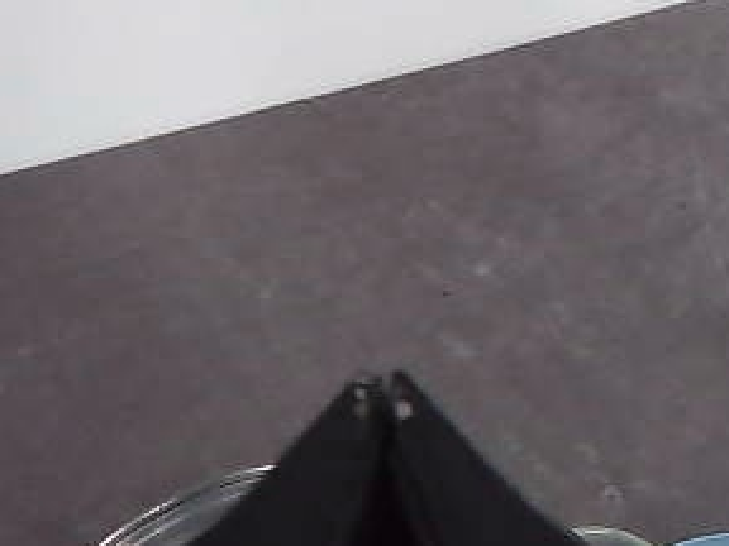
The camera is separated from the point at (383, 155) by 930 millimetres.
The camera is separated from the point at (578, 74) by 1057 millimetres.
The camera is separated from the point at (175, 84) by 924 millimetres.
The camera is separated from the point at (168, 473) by 653 millimetres.
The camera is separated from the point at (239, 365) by 726 millimetres.
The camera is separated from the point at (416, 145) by 947 millimetres.
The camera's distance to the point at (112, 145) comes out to 926 millimetres.
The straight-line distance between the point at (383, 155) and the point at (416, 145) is 34 millimetres.
